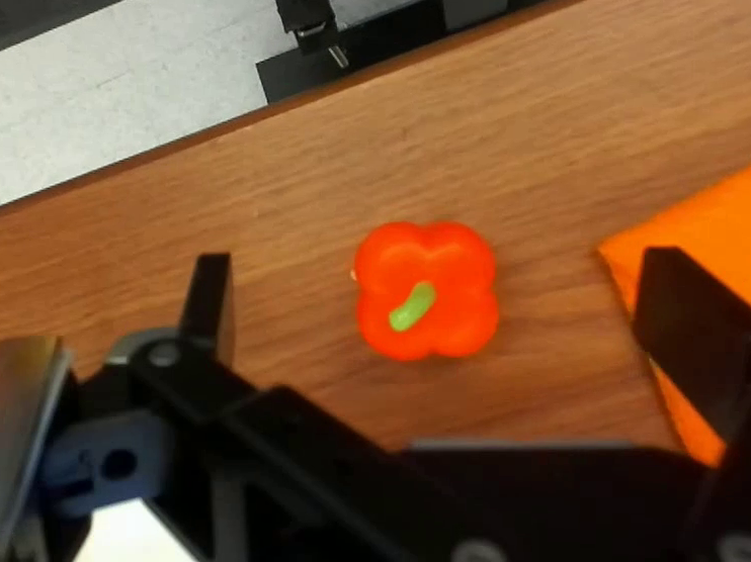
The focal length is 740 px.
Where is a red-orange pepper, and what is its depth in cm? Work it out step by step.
Location: (423, 265)
Edges: (359, 294), (491, 286)
Size in pixels = sqrt((491 - 359)^2 + (294 - 286)^2) = 132 px
Real size: about 4.1 cm
Distance = focal length * real size / size in pixels = 740 * 4.1 / 132 = 23.0 cm
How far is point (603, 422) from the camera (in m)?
0.269
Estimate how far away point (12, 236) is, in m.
0.322
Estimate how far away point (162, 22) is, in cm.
106.9
